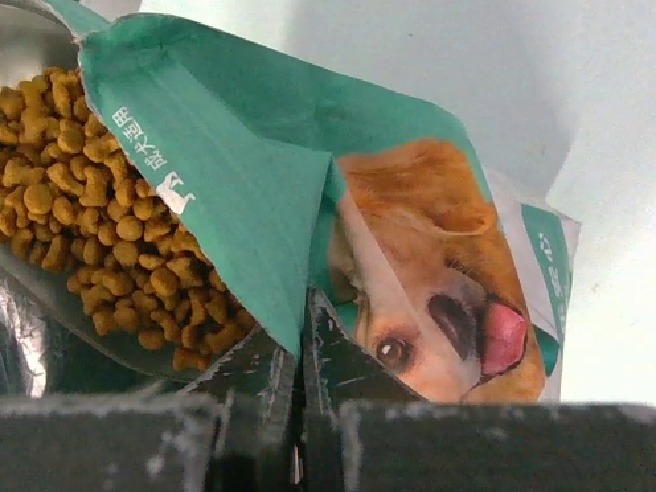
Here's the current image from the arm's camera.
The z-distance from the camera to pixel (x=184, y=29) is 13 cm.
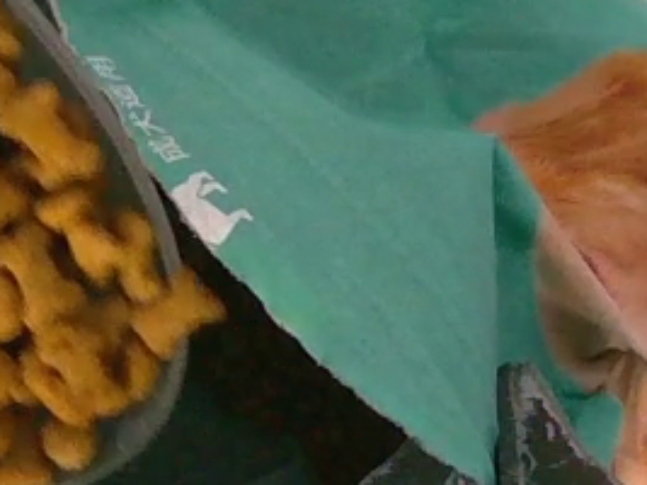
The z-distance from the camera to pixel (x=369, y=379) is 11 cm.
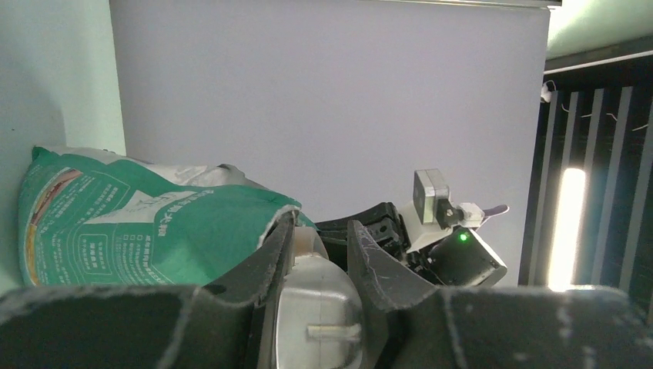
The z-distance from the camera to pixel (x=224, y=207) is 23 cm.
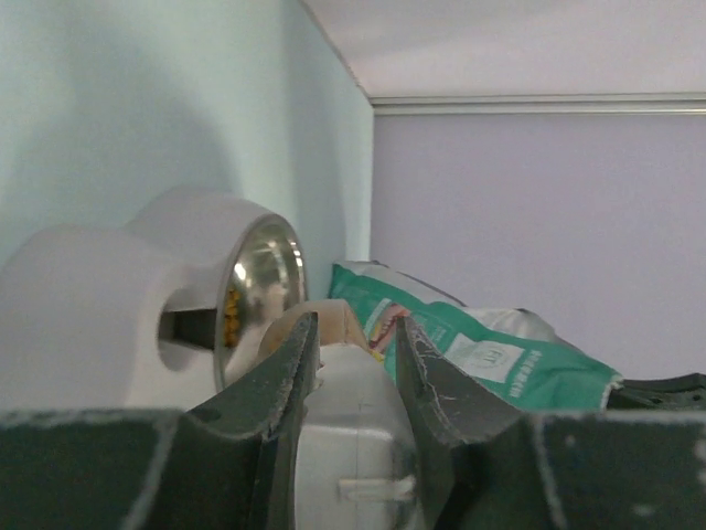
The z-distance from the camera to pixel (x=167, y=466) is 4 cm.
